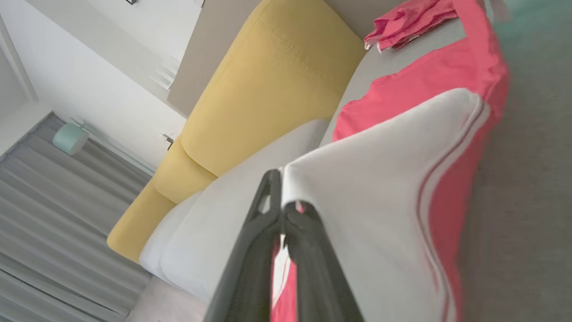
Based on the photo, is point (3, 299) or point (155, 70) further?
point (3, 299)

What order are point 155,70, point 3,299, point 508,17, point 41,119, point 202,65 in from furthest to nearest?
point 41,119, point 3,299, point 155,70, point 202,65, point 508,17

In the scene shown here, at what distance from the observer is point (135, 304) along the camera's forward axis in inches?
118.23

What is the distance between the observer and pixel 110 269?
3073 mm

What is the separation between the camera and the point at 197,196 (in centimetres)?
176.9

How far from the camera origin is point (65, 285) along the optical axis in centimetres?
282.0

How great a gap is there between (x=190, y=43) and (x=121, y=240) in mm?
2039

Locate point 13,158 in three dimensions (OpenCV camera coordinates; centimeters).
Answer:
(-307.1, -2.4, 288.1)

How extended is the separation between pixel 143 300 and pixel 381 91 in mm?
3272

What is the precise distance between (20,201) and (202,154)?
2789 mm

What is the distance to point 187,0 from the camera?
1477 mm

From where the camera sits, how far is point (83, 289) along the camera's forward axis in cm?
289.2

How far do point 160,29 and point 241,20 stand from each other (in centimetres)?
92.9

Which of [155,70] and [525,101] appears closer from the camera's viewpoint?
[525,101]

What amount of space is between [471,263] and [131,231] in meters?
2.890

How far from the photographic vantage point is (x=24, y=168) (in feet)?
9.546

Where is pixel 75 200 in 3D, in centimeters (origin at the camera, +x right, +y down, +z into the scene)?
(-247.2, 46.5, 308.6)

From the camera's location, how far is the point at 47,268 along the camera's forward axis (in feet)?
9.095

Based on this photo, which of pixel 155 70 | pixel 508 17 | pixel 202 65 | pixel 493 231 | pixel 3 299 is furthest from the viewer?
pixel 3 299

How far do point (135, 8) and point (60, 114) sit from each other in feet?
7.699

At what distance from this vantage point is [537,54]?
25.4 cm

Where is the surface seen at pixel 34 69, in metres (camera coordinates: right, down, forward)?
(-2.352, -0.859, 2.392)

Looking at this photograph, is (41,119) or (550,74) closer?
(550,74)
